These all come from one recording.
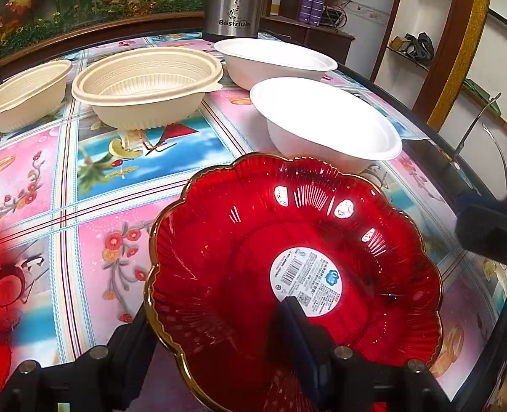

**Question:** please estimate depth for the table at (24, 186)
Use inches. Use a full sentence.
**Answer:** The table at (24, 186) has a depth from the camera of 6.2 inches.

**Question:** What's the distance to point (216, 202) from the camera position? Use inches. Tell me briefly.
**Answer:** The depth of point (216, 202) is 5.6 inches.

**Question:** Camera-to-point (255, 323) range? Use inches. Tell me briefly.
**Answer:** The camera is separated from point (255, 323) by 4.7 inches.

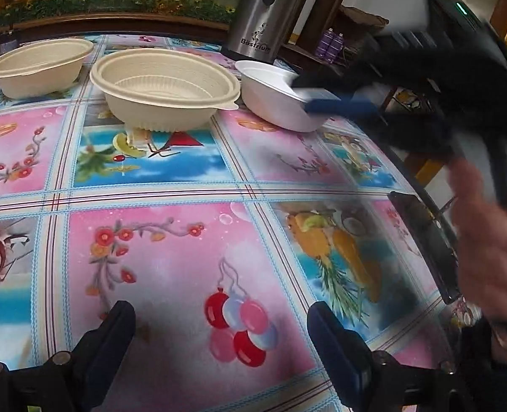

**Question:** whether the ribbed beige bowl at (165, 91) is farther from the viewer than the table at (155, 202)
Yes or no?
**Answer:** yes

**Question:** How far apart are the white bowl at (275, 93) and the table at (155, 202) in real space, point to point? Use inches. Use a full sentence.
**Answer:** The actual distance between the white bowl at (275, 93) and the table at (155, 202) is close to 7.0 inches.

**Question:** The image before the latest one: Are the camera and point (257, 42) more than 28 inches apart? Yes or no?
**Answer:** no

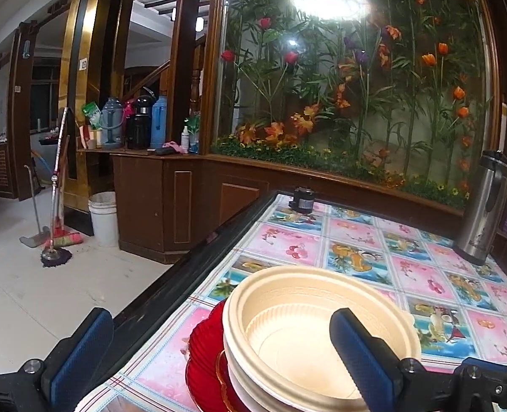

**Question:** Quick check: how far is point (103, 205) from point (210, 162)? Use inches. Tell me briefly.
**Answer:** The distance separating point (103, 205) and point (210, 162) is roughly 35.2 inches.

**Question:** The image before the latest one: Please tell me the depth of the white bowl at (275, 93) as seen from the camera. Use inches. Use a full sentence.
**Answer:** Measured from the camera, the white bowl at (275, 93) is 10.2 inches away.

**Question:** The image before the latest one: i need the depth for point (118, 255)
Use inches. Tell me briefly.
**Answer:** The z-distance from the camera to point (118, 255) is 5.1 inches.

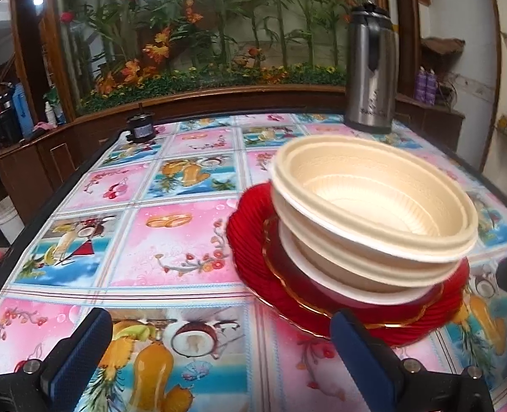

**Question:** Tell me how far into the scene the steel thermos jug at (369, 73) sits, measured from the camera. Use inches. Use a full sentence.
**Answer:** From the lens, the steel thermos jug at (369, 73) is about 18.8 inches away.

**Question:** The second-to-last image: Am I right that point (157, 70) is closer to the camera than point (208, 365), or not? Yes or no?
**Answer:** no

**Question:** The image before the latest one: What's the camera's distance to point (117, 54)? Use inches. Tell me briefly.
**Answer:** The z-distance from the camera to point (117, 54) is 66.7 inches.

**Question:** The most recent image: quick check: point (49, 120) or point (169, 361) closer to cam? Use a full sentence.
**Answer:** In the depth comparison of point (49, 120) and point (169, 361), the closer one is point (169, 361).

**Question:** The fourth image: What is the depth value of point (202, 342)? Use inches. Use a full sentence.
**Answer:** Seen from the camera, point (202, 342) lies at a depth of 6.4 inches.

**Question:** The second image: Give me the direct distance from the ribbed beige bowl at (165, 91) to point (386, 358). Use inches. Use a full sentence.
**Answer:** The 3D distance between the ribbed beige bowl at (165, 91) and point (386, 358) comes to 12.1 inches.

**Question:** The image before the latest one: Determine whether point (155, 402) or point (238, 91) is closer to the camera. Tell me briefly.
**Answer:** Depth-wise, of point (155, 402) and point (238, 91), the nearer is point (155, 402).

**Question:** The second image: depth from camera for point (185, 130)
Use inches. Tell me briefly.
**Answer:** The distance from the camera to point (185, 130) is 9.0 inches.

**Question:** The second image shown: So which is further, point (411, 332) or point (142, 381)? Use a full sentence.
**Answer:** Of point (411, 332) and point (142, 381), the one sitting further away is point (411, 332).

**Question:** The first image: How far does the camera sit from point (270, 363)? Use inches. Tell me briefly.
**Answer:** The depth at point (270, 363) is 4.0 inches.

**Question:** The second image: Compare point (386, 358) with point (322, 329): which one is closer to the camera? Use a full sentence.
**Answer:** Comparing how far point (386, 358) and point (322, 329) are from the camera, the nearer is point (386, 358).

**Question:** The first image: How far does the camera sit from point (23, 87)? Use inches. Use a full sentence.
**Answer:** Relative to the camera, point (23, 87) sits at a depth of 9.5 inches.

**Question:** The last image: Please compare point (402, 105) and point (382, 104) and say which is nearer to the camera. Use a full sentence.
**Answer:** Out of point (402, 105) and point (382, 104), closest to the camera is point (382, 104).

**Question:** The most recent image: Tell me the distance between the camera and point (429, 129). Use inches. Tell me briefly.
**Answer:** Point (429, 129) is at a depth of 49.7 inches.

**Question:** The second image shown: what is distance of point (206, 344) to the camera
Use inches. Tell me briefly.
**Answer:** Point (206, 344) sits 4.5 inches from the camera.

